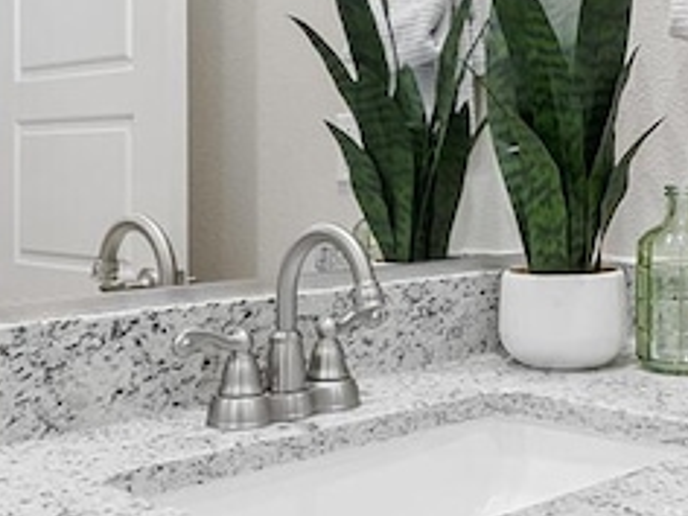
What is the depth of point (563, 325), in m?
1.582
